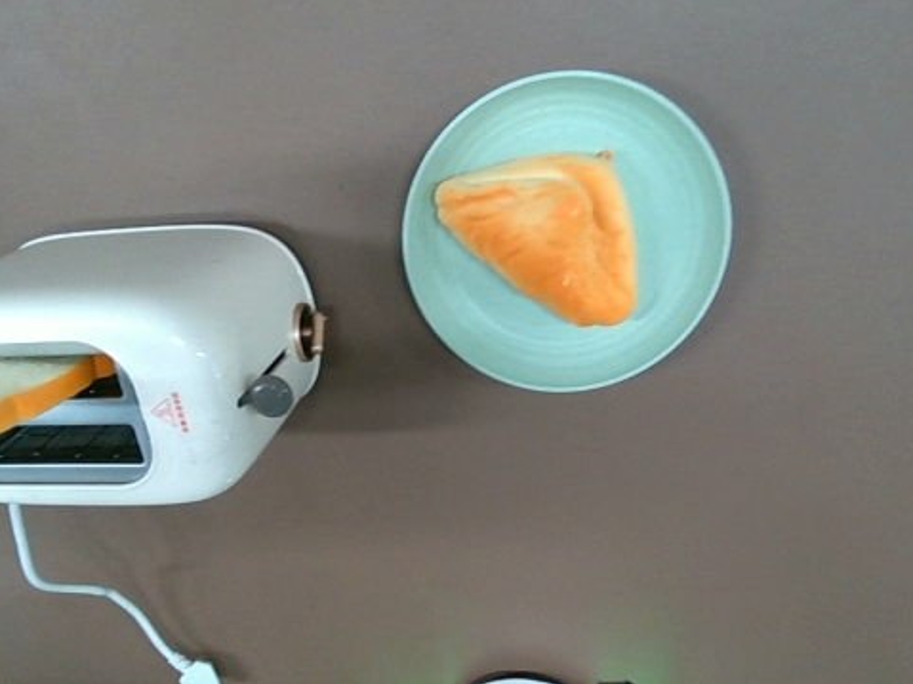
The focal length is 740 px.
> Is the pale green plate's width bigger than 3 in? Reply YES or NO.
YES
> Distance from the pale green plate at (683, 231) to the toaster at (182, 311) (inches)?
About 11.7 in
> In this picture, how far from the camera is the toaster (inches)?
About 14.9 in
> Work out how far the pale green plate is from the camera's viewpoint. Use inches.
About 17.7 in
